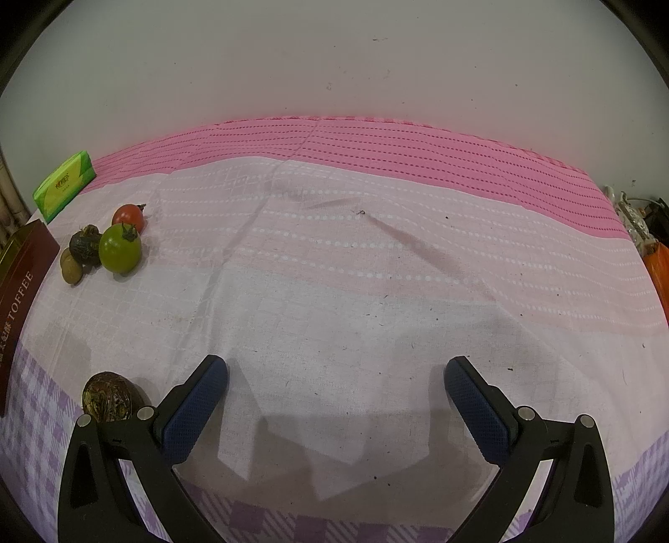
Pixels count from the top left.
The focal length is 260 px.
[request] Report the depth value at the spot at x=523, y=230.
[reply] 17.3 centimetres
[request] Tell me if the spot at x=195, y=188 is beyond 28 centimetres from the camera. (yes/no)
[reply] no
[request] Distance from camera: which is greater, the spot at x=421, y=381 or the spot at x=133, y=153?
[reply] the spot at x=133, y=153
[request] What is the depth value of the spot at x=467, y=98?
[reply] 24.2 centimetres
